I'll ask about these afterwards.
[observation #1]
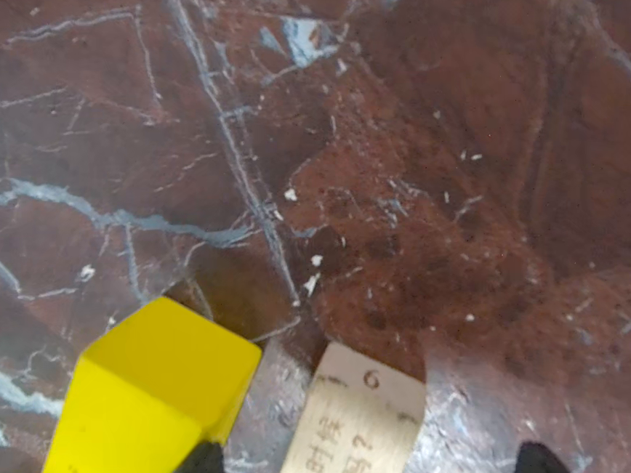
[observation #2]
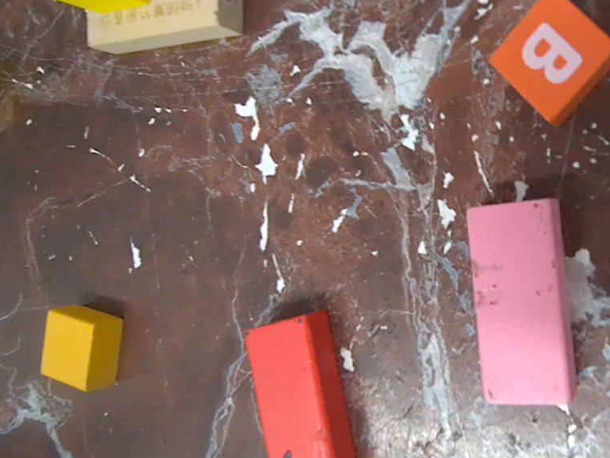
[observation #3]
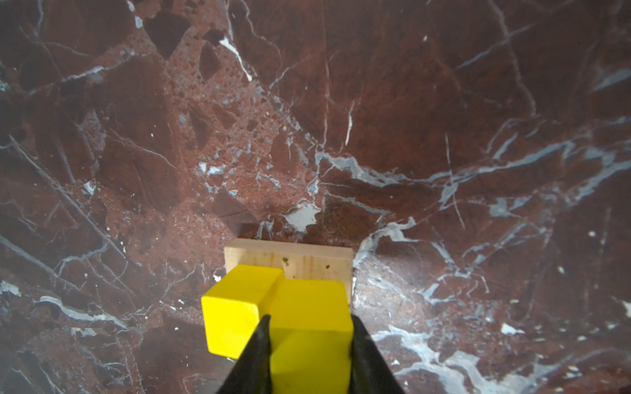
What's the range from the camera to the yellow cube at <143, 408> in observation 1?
Close to 10.2 cm.
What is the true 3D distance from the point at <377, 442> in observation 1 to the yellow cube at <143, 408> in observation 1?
I'd say 4.8 cm.
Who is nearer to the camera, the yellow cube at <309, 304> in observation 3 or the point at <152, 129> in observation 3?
The yellow cube at <309, 304> in observation 3 is closer to the camera.
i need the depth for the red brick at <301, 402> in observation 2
Depth: 21.7 cm.
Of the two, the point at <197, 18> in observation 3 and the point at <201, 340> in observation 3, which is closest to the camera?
Looks like the point at <197, 18> in observation 3.
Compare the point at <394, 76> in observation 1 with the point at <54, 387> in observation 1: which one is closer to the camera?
It looks like the point at <394, 76> in observation 1 is nearer.
